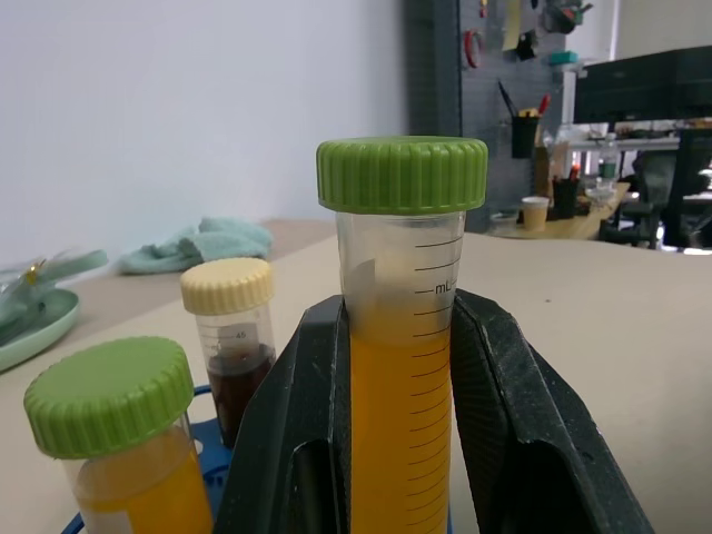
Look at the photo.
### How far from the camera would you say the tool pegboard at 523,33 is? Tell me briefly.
The z-distance from the camera to the tool pegboard at 523,33 is 123.2cm.

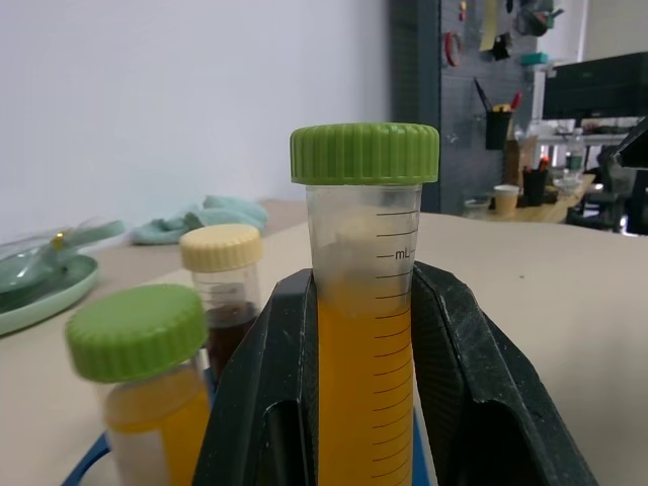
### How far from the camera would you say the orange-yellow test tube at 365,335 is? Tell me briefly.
The z-distance from the camera to the orange-yellow test tube at 365,335 is 9.1cm.

